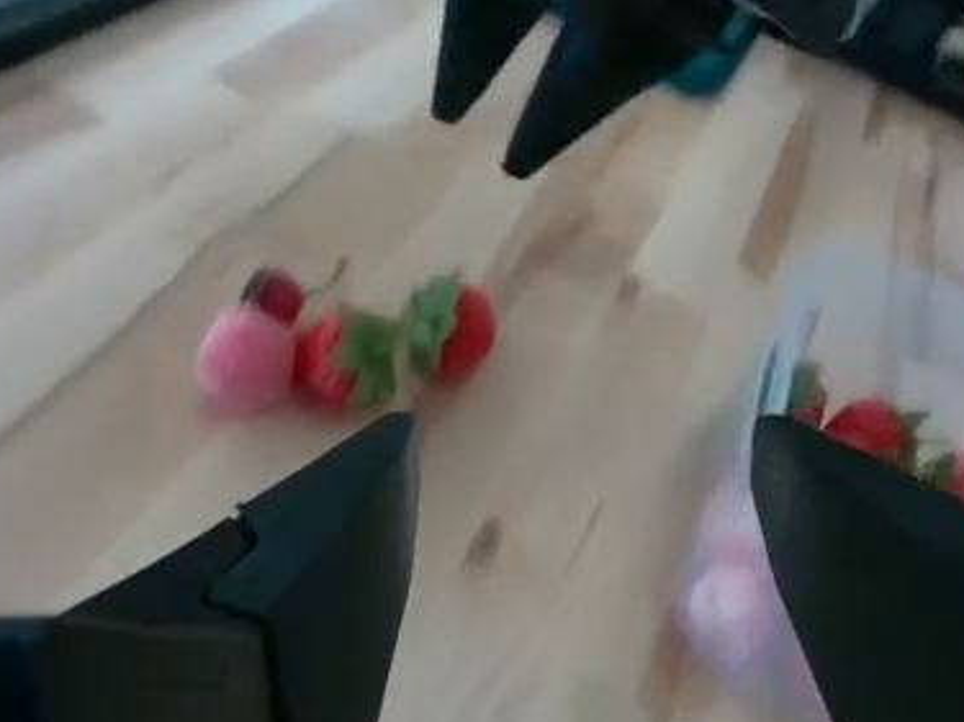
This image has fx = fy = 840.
Question: From fingertips to the pink fruit @ (245, 350), what's the distance? Answer in centimetres.
Answer: ~18 cm

Question: Distance, please: fingertips to the red strawberry @ (446, 309). Answer in centimetres.
Answer: ~19 cm

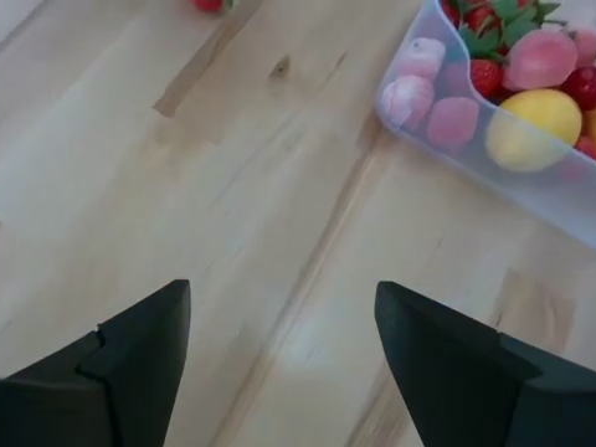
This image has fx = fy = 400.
Question: From fingertips to the cherry @ (590, 82), what's the distance? Answer in centimetres.
Answer: ~23 cm

Question: Distance, please: fingertips to the pink fruit @ (544, 55). Answer in centimetres.
Answer: ~21 cm

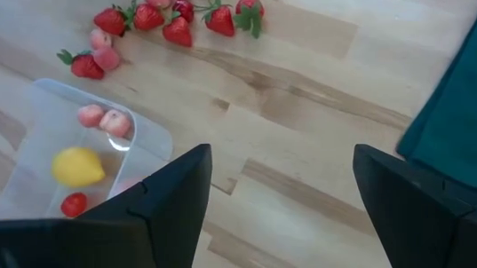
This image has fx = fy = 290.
Question: From fingertips to the strawberry @ (85, 68), what's the distance? Answer in centimetres.
Answer: ~33 cm

Question: Distance, please: fingertips to the yellow lemon-like fruit. Answer in centimetres.
Answer: ~28 cm

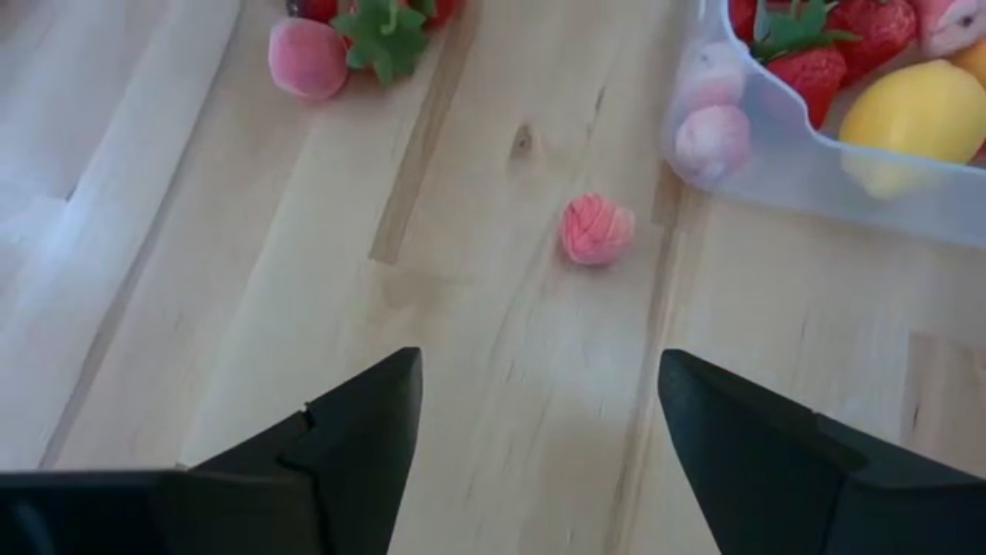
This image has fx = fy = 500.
Question: From fingertips to the pink fruit @ (305, 54), what's the distance? Answer in centimetres.
Answer: ~17 cm

Question: Distance, please: fingertips to the red strawberry @ (809, 70). Answer in centimetres.
Answer: ~17 cm

